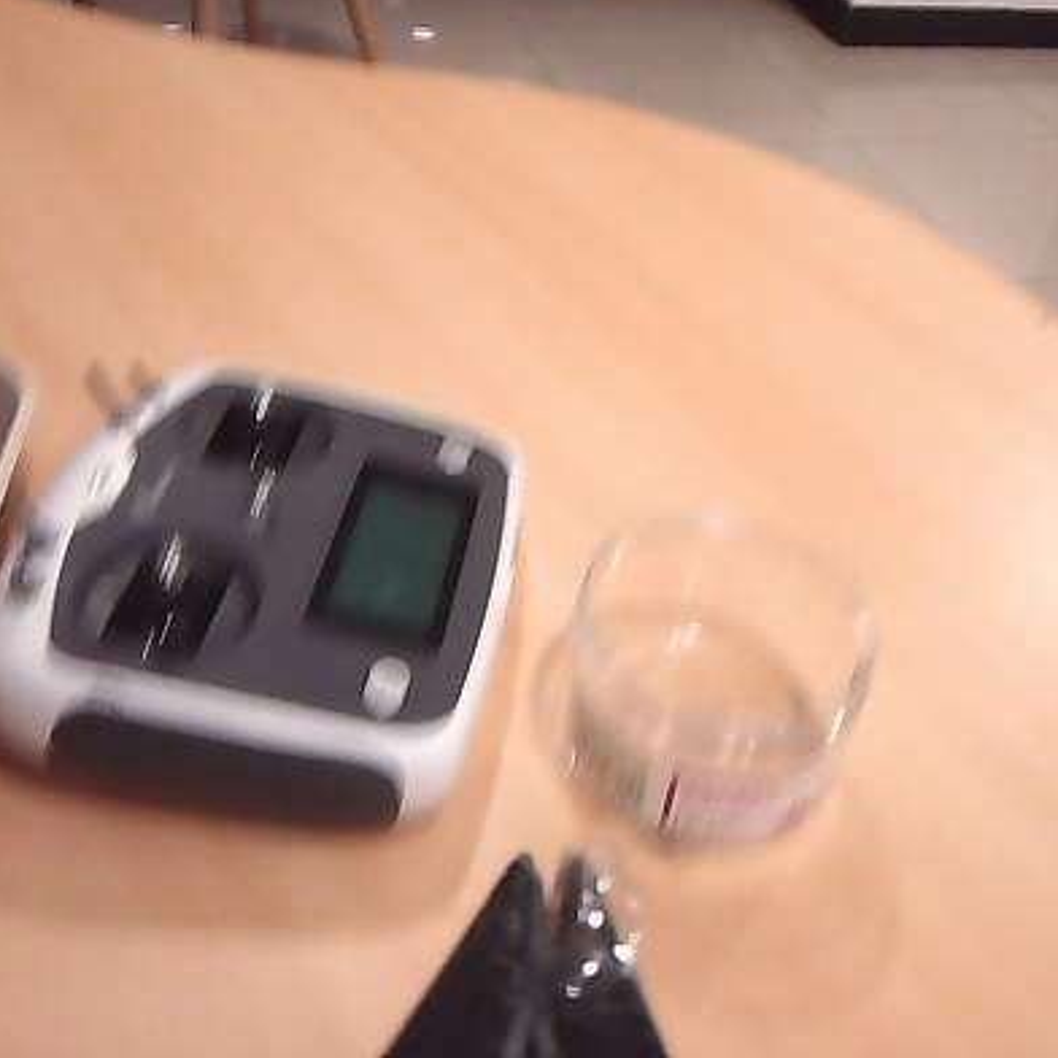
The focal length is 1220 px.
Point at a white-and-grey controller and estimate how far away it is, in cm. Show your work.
Location: (260, 576)
Opposite edges: (18, 548), (495, 640)
Apparent span = √((495 - 18)² + (640 - 548)²) = 486 px
True span ≈ 14.7 cm
Depth = focal length · true span / apparent span = 1220 · 14.7 / 486 = 36.9 cm
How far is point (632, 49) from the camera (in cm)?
286.6
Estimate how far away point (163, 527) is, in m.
0.392
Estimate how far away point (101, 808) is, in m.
0.374
